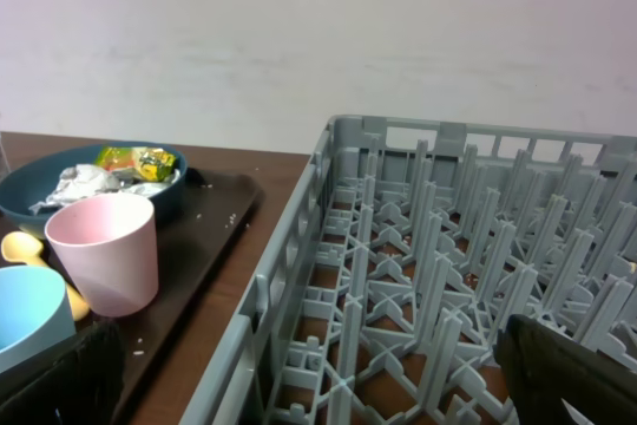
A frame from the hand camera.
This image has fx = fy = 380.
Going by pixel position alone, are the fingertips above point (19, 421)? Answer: Yes.
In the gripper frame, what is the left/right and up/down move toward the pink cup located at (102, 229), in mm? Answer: The sideways and vertical offset from the gripper's axis to the pink cup located at (102, 229) is 174 mm to the left and 79 mm down.
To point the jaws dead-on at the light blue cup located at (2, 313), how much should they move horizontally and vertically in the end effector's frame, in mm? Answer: It's 194 mm to the left and 90 mm down.
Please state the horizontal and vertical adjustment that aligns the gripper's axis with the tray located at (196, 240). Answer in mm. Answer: To line the gripper up with the tray located at (196, 240) in its own frame, it should move 118 mm to the left and 129 mm down.
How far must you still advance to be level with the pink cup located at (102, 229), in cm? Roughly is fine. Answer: It's 22 cm.
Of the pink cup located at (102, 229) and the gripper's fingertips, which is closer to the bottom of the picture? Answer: The gripper's fingertips are nearer the bottom of the picture than the pink cup located at (102, 229).
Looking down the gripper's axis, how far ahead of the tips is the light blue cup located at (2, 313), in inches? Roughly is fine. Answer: 5 in from the fingertips.
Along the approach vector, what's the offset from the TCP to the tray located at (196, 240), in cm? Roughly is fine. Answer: 29 cm more.
